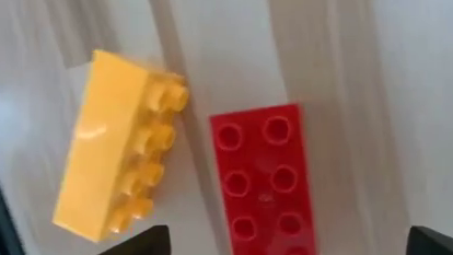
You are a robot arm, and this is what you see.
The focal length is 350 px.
1. Someone behind the camera has a finger on the tipped yellow brick near (111, 147). Should I tell them to slide it left or right to reach the red brick near (264, 194)?
right
2. A vertical partition drawn in the image halfway between the red brick near (264, 194) and the tipped yellow brick near (111, 147) splits the picture in two. Which part holds the tipped yellow brick near (111, 147): left or right?
left
3. Suppose the gripper picks items starting from the bottom of the frame and working up. Which of the red brick near (264, 194) or the tipped yellow brick near (111, 147) does it pick second?
the tipped yellow brick
